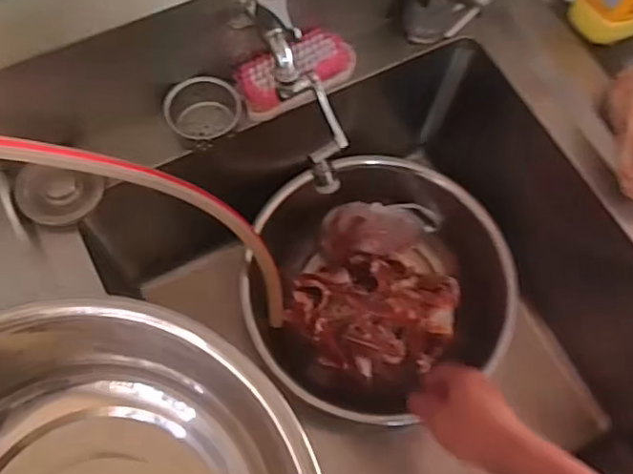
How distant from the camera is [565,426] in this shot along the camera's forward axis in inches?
33.64

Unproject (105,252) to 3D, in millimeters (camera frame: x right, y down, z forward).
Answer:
(-250, 18, 700)

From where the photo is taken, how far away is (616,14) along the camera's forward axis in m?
0.650

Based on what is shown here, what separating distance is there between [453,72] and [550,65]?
0.115 m

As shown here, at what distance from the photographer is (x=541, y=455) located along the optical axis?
1.430 feet

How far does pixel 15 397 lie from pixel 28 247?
0.526 ft

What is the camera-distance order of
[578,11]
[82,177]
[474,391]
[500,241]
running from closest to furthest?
[474,391] → [82,177] → [578,11] → [500,241]

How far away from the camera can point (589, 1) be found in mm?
678

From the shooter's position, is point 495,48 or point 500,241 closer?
point 495,48

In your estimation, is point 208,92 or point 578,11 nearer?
point 208,92

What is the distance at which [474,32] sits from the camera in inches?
27.84

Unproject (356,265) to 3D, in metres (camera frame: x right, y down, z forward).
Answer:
(0.054, 0.039, 0.795)

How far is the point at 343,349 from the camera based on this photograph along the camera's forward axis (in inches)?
30.32

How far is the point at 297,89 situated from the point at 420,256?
1.286ft

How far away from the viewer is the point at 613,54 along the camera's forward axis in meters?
0.723

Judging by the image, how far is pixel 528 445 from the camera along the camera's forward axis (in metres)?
0.451

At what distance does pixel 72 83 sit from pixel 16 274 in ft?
0.671

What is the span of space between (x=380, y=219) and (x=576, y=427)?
0.413m

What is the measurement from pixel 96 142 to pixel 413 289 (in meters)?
0.427

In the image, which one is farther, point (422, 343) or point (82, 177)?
point (422, 343)

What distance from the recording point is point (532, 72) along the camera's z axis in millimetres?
697

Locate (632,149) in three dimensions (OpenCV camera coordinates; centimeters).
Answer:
(32.9, -9.1, 60.8)

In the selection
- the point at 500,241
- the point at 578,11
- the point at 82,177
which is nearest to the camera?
the point at 82,177
